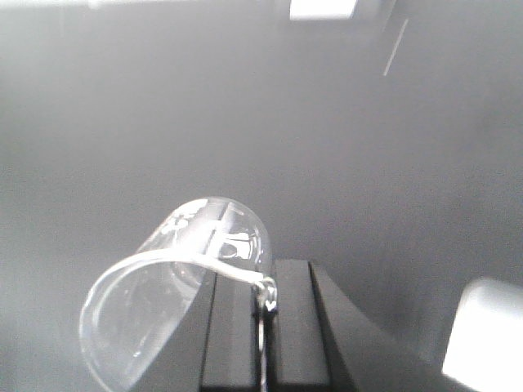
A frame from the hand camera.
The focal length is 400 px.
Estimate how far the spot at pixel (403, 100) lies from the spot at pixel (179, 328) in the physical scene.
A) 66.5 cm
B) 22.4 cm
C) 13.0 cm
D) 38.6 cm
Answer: D
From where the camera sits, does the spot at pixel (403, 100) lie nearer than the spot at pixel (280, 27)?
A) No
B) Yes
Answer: B
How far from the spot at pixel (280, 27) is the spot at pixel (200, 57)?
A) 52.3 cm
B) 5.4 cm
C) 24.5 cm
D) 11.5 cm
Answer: D
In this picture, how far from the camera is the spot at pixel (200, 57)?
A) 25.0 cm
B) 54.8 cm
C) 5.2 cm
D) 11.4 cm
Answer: B
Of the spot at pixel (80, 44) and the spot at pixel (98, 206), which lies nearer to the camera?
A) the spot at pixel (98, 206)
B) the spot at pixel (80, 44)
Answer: A
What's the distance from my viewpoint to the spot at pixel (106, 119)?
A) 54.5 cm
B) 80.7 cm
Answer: A
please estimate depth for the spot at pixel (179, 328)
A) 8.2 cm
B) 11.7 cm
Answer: A
